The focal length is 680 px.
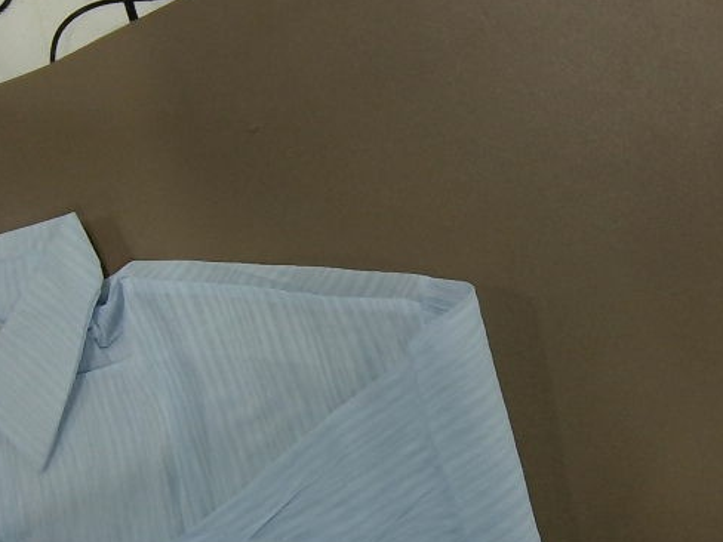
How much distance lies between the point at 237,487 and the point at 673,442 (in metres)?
0.18

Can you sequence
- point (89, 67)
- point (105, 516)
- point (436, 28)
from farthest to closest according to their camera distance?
point (89, 67)
point (105, 516)
point (436, 28)

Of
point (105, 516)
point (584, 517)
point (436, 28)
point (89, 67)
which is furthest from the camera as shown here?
point (89, 67)

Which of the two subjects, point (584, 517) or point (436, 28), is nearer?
point (584, 517)

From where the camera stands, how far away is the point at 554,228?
27.3 centimetres

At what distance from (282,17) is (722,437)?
0.26 m

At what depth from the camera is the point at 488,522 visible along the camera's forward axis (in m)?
0.26

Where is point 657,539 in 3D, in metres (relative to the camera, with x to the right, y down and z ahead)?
(0.110, 0.101, 0.247)

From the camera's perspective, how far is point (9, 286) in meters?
0.35

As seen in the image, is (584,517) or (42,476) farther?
(42,476)

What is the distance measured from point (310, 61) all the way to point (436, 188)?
86 millimetres

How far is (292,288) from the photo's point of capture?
305mm

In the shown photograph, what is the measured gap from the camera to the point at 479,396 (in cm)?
26.0

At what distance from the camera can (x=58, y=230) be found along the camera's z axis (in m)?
0.34

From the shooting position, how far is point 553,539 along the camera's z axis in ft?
0.85

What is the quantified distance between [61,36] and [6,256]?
212mm

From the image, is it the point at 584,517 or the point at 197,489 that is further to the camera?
the point at 197,489

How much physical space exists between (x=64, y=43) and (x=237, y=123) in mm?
240

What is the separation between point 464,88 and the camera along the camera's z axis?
293 millimetres

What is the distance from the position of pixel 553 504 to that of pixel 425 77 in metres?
0.18

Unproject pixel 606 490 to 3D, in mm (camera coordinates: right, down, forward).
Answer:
(94, 84, 255)

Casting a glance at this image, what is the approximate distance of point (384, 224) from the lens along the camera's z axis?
297 millimetres

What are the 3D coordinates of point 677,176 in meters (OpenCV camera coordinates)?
(0.123, -0.037, 0.261)
